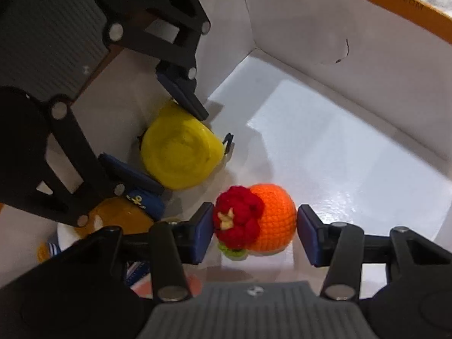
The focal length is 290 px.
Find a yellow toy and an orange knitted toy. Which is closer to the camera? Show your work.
Yellow toy: at (180, 151), depth ≈ 18.2 cm
Orange knitted toy: at (277, 220), depth ≈ 13.2 cm
Compare the depths: 13.2 < 18.2
Closer to the camera: orange knitted toy
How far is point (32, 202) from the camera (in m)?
0.095
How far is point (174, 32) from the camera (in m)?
0.163
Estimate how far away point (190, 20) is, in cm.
15.8
